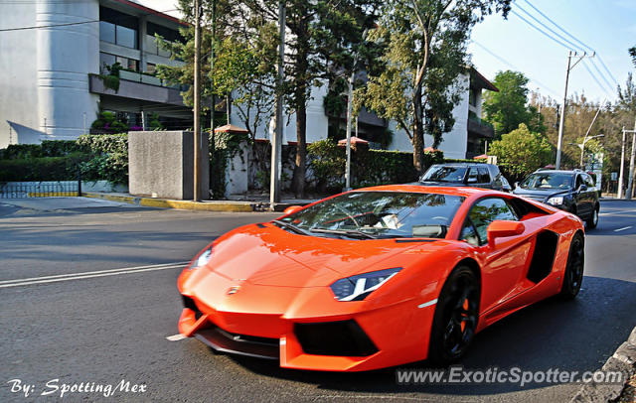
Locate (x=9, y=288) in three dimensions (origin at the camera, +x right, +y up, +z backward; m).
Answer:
(-3.19, -0.90, -4.94)

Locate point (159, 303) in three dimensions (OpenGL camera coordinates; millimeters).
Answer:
(-1520, -977, -4582)

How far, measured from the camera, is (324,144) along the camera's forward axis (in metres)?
21.8

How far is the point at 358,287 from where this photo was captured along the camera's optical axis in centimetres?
280

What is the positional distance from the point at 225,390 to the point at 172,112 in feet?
119

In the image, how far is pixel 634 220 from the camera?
608 inches

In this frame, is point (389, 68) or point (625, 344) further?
point (389, 68)

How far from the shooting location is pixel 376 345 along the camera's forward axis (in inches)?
107

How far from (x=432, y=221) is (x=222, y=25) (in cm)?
1664

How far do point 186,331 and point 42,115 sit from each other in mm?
29746

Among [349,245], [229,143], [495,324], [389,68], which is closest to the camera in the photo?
[349,245]

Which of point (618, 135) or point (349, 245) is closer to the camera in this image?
point (349, 245)

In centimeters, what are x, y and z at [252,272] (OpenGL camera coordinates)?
(-42, -46, -310)

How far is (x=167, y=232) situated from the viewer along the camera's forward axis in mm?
9586

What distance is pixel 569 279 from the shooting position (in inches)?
199

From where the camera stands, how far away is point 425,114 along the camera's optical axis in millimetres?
30359

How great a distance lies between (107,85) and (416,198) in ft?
98.0

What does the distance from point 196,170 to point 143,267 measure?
10044 mm

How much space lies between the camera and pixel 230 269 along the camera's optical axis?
3230 mm

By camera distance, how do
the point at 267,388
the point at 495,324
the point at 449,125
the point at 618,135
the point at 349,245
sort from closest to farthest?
the point at 267,388 < the point at 349,245 < the point at 495,324 < the point at 449,125 < the point at 618,135

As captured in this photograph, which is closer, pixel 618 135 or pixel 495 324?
pixel 495 324

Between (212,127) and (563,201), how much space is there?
42.8 ft

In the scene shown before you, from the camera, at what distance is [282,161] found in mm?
21438
